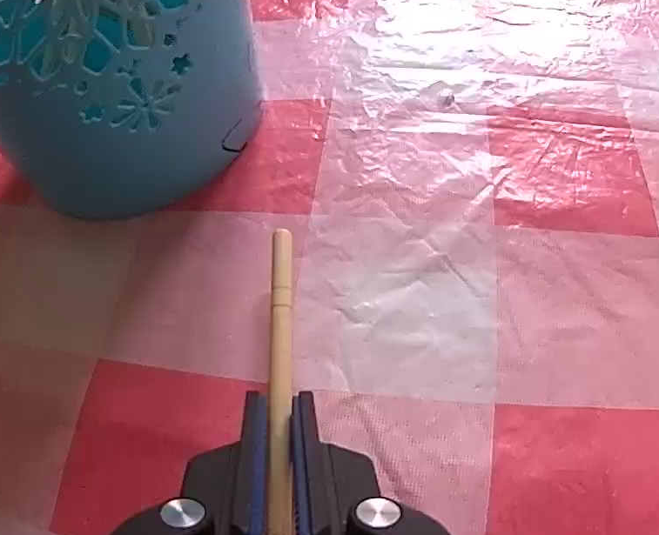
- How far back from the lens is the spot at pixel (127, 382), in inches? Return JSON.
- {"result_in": 5.5}
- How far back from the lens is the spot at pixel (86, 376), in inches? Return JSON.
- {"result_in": 5.5}
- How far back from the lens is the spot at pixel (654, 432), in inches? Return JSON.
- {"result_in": 4.5}
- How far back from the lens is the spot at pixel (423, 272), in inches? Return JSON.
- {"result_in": 5.8}
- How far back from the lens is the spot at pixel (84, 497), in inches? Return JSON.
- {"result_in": 4.8}
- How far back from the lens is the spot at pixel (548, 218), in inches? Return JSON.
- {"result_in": 5.9}
